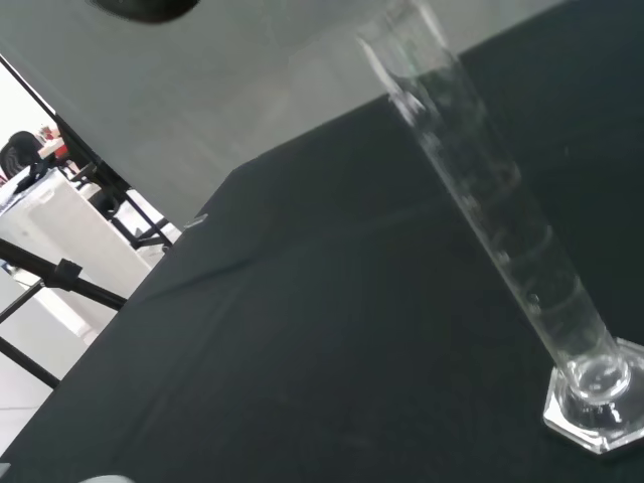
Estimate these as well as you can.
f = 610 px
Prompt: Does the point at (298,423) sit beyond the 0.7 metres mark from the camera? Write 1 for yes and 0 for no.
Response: 0

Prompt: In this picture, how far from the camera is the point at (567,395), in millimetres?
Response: The camera is 306 millimetres from the point at (567,395).

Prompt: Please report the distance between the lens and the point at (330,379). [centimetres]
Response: About 43.7 centimetres.

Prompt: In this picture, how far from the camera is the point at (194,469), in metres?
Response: I'd estimate 0.450 metres.

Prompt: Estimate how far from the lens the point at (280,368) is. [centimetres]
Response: About 48.6 centimetres.

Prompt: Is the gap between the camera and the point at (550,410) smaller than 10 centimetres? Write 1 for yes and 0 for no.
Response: 0

